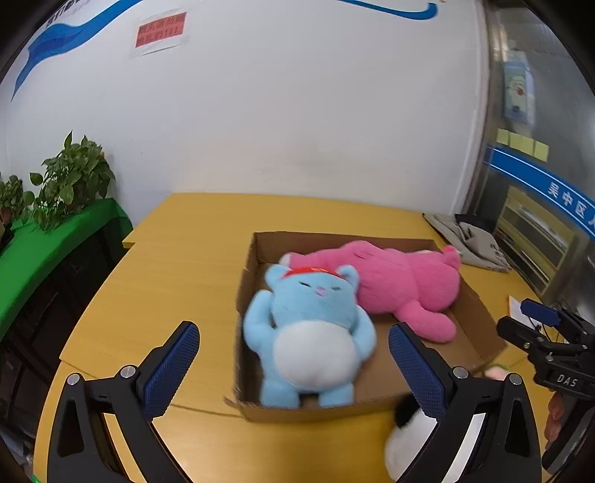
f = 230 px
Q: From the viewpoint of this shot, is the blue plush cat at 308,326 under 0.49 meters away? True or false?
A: True
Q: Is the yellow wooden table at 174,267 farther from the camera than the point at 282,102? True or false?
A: False
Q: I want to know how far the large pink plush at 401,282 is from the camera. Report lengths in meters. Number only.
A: 0.353
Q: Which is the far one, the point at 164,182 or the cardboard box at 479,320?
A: point at 164,182
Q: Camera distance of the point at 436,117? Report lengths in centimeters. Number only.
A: 68.1
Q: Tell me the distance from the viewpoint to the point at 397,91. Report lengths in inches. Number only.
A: 25.0
